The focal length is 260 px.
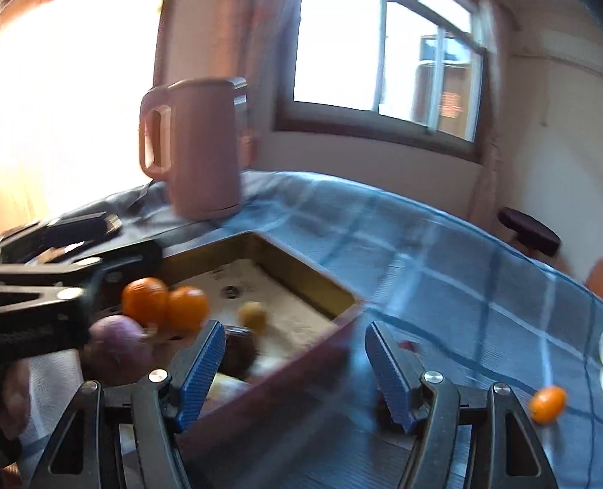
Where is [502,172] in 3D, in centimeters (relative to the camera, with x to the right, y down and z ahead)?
(184.3, -68.7, 174.3)

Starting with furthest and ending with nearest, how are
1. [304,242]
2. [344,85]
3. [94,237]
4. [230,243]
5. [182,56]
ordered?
1. [344,85]
2. [182,56]
3. [304,242]
4. [230,243]
5. [94,237]

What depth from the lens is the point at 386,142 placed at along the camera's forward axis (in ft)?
4.370

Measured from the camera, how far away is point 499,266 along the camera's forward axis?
26.8 cm

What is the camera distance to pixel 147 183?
0.449m

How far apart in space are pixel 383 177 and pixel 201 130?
1289 millimetres

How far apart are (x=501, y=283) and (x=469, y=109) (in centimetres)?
213.9

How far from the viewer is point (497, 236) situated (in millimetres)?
1801

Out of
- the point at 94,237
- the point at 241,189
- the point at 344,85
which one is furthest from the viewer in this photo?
the point at 344,85

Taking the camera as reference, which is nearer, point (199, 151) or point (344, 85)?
point (199, 151)

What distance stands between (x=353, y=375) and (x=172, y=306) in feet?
0.489

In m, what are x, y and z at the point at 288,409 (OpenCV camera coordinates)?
(-0.008, 0.109, 0.143)

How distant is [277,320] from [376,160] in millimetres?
1348

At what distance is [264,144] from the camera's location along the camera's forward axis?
1096 millimetres

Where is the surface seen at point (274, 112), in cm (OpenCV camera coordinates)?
(-11.5, -59.7, 103.7)

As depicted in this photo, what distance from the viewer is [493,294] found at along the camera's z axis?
0.251 m

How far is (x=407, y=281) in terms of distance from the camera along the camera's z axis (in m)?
0.270

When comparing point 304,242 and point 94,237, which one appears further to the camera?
point 304,242

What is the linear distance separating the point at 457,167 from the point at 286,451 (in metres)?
2.102

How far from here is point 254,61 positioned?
31.27 inches

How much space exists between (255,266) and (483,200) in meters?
2.297

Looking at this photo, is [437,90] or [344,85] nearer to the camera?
[344,85]

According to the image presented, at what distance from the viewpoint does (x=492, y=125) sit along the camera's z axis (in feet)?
5.047
